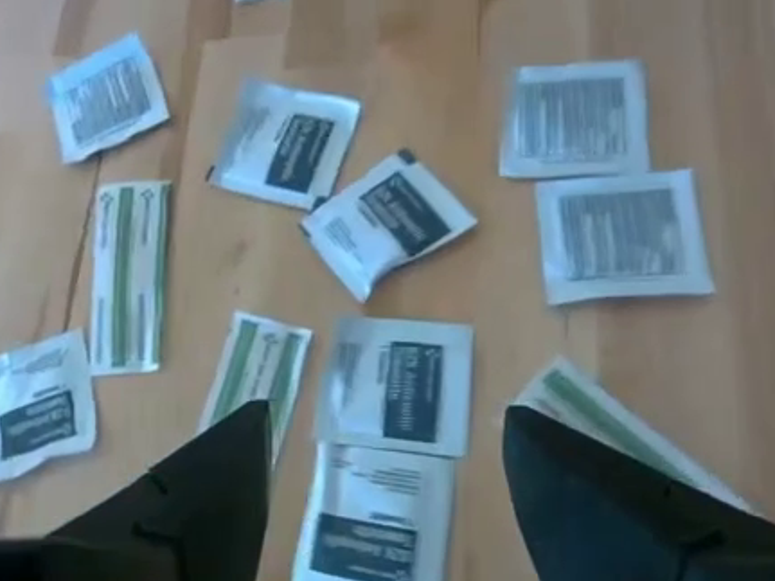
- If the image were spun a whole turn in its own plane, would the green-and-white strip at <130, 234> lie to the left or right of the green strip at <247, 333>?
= left
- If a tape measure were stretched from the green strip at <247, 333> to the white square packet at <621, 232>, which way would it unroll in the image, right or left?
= right
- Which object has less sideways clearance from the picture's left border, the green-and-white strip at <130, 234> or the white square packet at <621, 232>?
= the green-and-white strip
